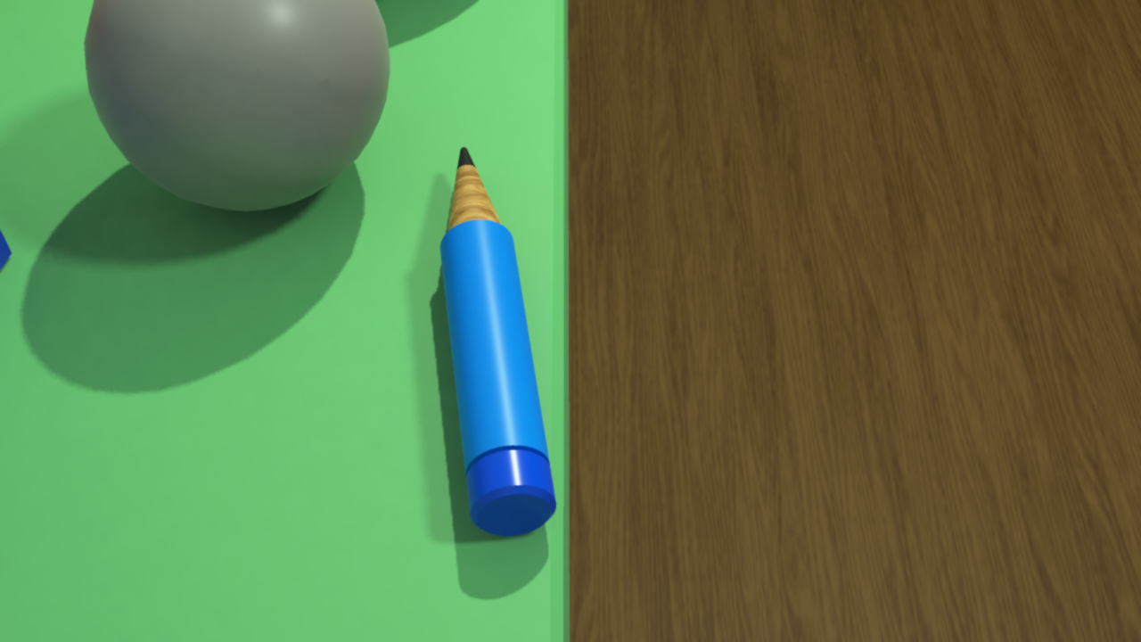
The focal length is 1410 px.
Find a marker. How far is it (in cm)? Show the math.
Pixel: (493, 366)
Endpoints: (451, 345), (529, 336)
Size in pixels = √((529 − 451)² + (345 − 336)²) = 79 px
Physical size ≈ 1.4 cm
Depth = focal length × physical size ÷ size in pixels = 1410 × 1.4 ÷ 79 = 25.0 cm
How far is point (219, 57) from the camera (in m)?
0.242
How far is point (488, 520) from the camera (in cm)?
22.6
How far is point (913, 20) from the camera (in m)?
1.311
